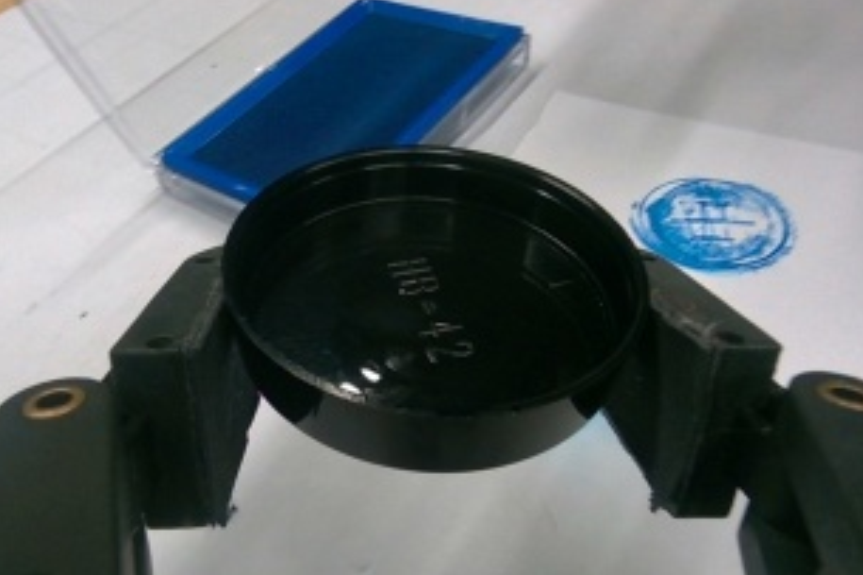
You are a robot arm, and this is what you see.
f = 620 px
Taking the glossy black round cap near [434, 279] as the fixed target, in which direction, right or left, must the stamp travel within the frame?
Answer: left
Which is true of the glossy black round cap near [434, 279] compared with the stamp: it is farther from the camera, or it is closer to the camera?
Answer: closer
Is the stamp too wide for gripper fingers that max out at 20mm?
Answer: yes
